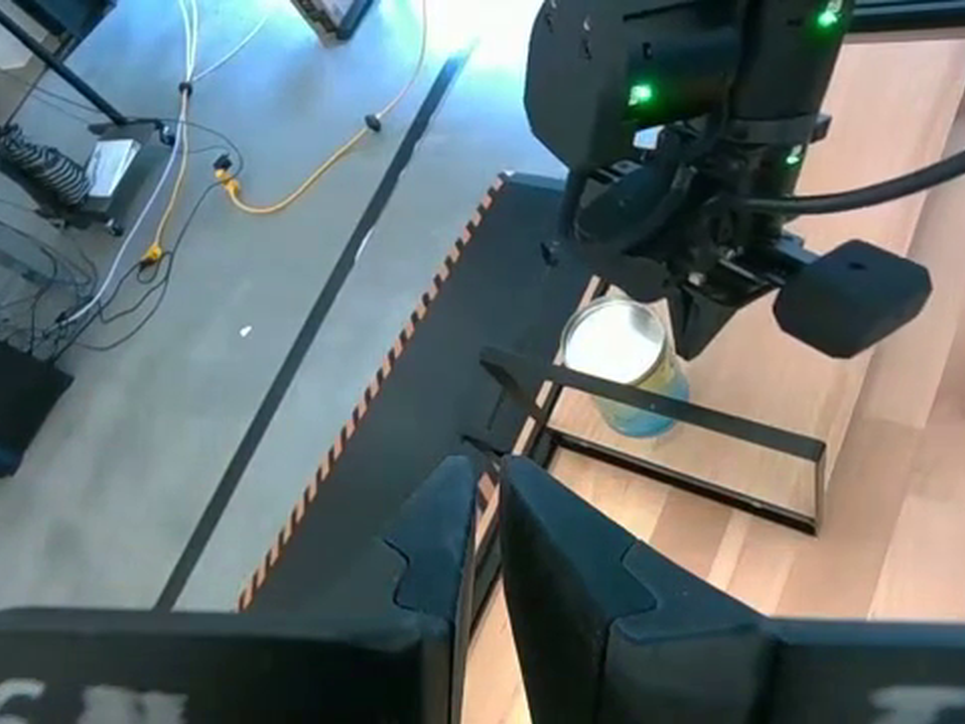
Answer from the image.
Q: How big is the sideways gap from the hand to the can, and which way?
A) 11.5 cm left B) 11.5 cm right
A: B)
